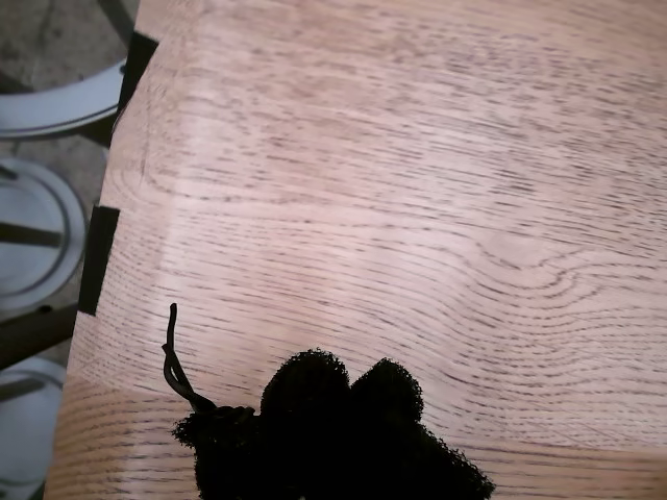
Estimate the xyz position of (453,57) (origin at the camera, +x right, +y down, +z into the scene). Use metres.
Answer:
(0.051, -0.081, 0.157)

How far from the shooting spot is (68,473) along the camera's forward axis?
12.7cm

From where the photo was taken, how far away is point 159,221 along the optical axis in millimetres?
139

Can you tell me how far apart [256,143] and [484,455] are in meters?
0.150

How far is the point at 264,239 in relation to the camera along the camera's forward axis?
141mm

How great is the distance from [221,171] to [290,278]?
5.0cm

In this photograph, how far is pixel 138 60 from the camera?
0.473 feet

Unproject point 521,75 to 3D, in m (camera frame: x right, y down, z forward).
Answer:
(0.082, -0.074, 0.159)

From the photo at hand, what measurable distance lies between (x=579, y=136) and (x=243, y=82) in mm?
145

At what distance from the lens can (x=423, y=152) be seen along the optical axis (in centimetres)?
15.1

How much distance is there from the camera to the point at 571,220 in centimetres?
15.5

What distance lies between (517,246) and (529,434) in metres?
0.075

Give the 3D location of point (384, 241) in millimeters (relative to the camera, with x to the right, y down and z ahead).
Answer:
(20, -2, 146)

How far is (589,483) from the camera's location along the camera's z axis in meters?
0.141

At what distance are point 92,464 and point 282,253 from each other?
3.95 inches

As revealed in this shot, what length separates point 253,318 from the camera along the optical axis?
0.138 meters

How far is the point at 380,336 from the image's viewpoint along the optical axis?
14.2 cm
